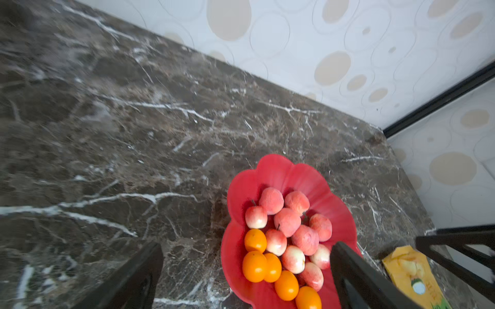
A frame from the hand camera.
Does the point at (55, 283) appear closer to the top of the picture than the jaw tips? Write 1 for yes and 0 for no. 0
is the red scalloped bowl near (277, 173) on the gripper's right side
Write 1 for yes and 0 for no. 1
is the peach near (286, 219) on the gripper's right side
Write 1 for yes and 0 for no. 1
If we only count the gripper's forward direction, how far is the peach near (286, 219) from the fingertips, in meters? 0.144 m
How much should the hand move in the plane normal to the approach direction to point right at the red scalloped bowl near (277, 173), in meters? right: 0.061 m and down: 0.090 m
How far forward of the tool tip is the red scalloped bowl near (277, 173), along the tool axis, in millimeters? 216 mm
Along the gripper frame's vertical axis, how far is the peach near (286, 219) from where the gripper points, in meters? down: 0.128 m
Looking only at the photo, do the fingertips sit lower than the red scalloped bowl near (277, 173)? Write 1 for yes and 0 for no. 1
